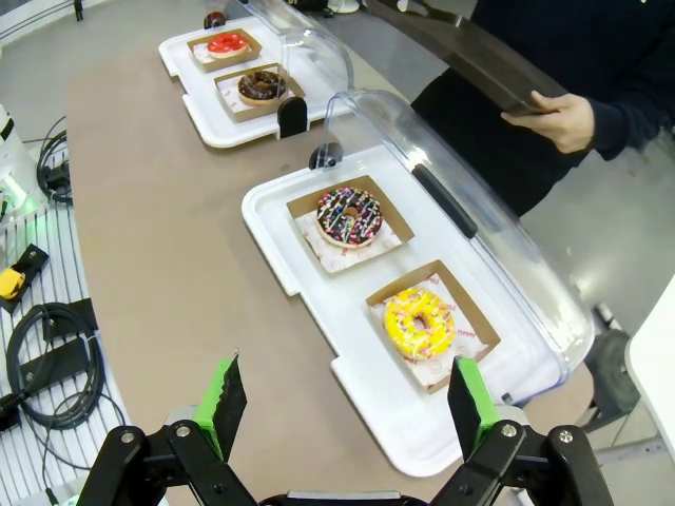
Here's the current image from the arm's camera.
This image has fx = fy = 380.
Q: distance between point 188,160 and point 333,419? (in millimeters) ~466 mm
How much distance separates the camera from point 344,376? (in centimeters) ~43.0 cm
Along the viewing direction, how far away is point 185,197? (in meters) ~0.558 m
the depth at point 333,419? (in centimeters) ~42.4 cm
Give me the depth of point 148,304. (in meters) ~0.466 m
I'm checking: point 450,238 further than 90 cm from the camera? no
